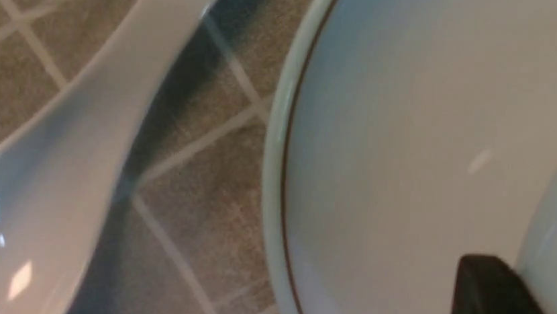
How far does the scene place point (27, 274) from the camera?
0.152 metres

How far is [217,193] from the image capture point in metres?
0.168

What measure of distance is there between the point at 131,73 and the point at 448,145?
84mm

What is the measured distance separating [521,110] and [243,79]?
74 millimetres

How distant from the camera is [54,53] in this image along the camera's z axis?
0.159 meters

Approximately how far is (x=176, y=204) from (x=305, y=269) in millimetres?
39

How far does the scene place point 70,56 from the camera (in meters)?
0.159

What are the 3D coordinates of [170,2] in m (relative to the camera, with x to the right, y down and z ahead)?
(-0.027, -0.039, 0.153)

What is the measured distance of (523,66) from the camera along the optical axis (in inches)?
6.20

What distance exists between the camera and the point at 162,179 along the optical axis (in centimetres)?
16.6

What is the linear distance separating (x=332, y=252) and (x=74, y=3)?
3.67 inches

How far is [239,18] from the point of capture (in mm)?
161

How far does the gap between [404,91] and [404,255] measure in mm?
44

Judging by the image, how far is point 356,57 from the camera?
0.496 feet

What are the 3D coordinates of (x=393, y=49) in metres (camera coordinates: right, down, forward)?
(0.029, -0.027, 0.152)

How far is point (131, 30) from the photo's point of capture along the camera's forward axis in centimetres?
15.5

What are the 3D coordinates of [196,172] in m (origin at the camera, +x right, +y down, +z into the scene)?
(-0.022, 0.004, 0.166)

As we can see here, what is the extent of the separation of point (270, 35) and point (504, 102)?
6.5 cm
